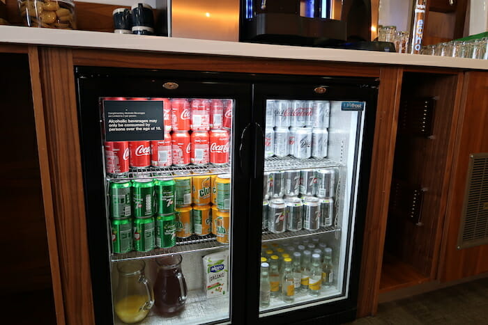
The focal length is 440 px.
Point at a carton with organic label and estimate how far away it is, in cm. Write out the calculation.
Position in the image: (215, 273)
Edge pixels: (214, 296), (217, 252)
Apparent size = sqrt((217 - 214)^2 + (296 - 252)^2) = 44 px
Real size: about 16.3 cm
Distance from the camera = focal length * real size / apparent size = 440 * 16.3 / 44 = 163.0 cm
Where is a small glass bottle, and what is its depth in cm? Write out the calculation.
Position in the image: (264, 286)
Edge pixels: (264, 307), (265, 262)
Apparent size = sqrt((265 - 264)^2 + (307 - 262)^2) = 45 px
Real size: about 16.1 cm
Distance from the camera = focal length * real size / apparent size = 440 * 16.1 / 45 = 157.4 cm
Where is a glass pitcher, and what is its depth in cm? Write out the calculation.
Position in the image: (169, 286)
Edge pixels: (169, 315), (170, 255)
Apparent size = sqrt((170 - 169)^2 + (315 - 255)^2) = 60 px
Real size: about 21.2 cm
Distance from the camera = focal length * real size / apparent size = 440 * 21.2 / 60 = 155.5 cm
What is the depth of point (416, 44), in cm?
192.0
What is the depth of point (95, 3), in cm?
159.5
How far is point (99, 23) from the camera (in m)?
1.610
